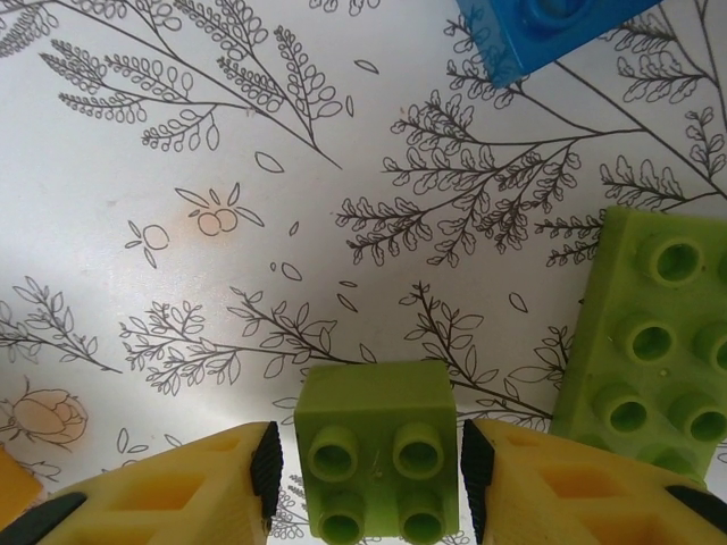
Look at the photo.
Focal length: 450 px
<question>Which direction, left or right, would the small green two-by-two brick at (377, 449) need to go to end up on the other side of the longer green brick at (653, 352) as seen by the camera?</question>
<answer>Right.</answer>
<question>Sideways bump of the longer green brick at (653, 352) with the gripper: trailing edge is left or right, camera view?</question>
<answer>Left.</answer>
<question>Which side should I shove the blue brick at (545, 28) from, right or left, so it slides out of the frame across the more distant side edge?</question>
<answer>Right.</answer>
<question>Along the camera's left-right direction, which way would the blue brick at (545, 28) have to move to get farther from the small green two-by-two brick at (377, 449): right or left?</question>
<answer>Right.</answer>
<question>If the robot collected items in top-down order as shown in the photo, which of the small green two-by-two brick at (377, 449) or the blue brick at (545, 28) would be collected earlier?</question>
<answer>The blue brick.</answer>
